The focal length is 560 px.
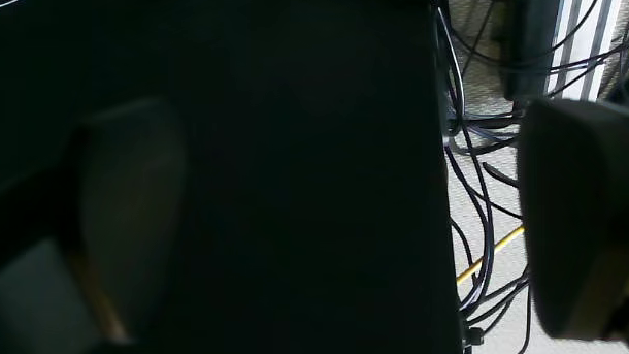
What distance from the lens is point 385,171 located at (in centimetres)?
35.3

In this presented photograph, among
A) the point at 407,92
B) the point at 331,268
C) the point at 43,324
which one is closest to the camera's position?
the point at 43,324

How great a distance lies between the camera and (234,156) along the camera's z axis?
1.234 ft

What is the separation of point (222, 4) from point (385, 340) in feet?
1.293

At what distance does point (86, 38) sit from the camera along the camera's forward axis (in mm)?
505

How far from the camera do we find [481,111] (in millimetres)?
674

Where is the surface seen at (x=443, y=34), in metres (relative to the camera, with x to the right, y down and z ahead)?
(0.137, -0.149, 0.574)

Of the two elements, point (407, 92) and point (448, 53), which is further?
point (448, 53)

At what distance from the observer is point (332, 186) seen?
347 mm

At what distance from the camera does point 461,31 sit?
0.625 meters

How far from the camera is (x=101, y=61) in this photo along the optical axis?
1.565 ft

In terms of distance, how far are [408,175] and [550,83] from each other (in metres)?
0.352

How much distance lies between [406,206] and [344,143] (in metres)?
0.072

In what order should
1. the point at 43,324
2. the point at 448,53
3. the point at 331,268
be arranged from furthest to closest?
the point at 448,53 > the point at 331,268 > the point at 43,324

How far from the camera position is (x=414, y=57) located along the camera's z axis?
0.455 meters

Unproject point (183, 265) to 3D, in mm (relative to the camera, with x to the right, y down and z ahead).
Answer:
(-70, 47, 310)

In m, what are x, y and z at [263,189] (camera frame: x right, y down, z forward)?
(-0.030, 0.007, 0.350)

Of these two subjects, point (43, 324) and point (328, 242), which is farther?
point (328, 242)

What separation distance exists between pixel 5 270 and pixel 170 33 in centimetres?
46.2

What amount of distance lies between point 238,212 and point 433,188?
4.64 inches

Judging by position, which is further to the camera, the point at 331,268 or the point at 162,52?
the point at 162,52

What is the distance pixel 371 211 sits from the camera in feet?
1.079

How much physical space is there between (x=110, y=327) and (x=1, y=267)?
0.024 metres
